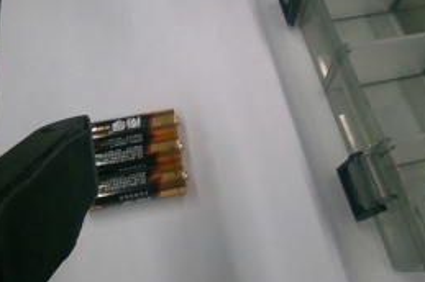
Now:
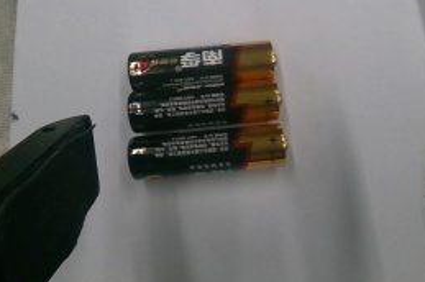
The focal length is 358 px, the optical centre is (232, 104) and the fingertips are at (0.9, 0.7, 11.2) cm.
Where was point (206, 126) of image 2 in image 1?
[131, 169]
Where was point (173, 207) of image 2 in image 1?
[109, 231]
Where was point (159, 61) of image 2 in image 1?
[98, 128]
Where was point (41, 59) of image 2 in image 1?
[11, 136]
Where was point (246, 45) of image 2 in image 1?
[157, 112]
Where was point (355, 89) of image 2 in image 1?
[236, 135]
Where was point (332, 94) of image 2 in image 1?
[221, 140]
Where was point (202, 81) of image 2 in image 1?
[128, 139]
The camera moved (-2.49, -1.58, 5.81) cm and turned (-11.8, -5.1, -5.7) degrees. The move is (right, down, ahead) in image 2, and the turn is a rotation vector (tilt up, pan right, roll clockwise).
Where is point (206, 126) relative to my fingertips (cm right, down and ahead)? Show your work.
Match in image 1: (131, 169)
Lens distortion: small
Corrected for the turn = (131, 169) rotated by (11.8, 5.1, 5.7) degrees = (164, 86)
Shift in x = 164 - 206 = -42 px
Pixels from centre = 164 - 232 = -68 px
Depth = (focal length · move right - pixels from centre · move ahead) / shift = (358 · (-2.49) - (-68) · 5.81) / (-42) = (-891.42 - (-395.08)) / (-42) = -496.34 / (-42) = 11.8 cm
Right of the camera = (x - centre x) · depth / focal length = (206 - 232) · 11.8 / 358 = -0.9 cm
Down from the camera = (y - centre y) · depth / focal length = (126 - 104) · 11.8 / 358 = 0.7 cm
Offset = (right, down, depth) - fingertips = (-0.9, 0.7, 11.8) - (0.9, 0.7, 11.2) = (-1.8, 0.0, 0.6) cm
Between the fingers? maybe
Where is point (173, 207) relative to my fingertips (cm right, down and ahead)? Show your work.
Match in image 1: (109, 231)
Lens distortion: small
Corrected for the turn = (109, 231) rotated by (11.8, 5.1, 5.7) degrees = (141, 140)
Shift in y = 140 - 207 = -67 px
Pixels from centre = 140 - 104 = 36 px
Depth = (focal length · move down - pixels from centre · move ahead) / shift = (358 · (-1.58) - 36 · 5.81) / (-67) = (-565.64 - 209.16) / (-67) = -774.8 / (-67) = 11.6 cm
Right of the camera = (x - centre x) · depth / focal length = (173 - 232) · 11.6 / 358 = -1.9 cm
Down from the camera = (y - centre y) · depth / focal length = (207 - 104) · 11.6 / 358 = 3.3 cm
Offset = (right, down, depth) - fingertips = (-1.9, 3.3, 11.6) - (0.9, 0.7, 11.2) = (-2.8, 2.6, 0.4) cm
Between the fingers? no
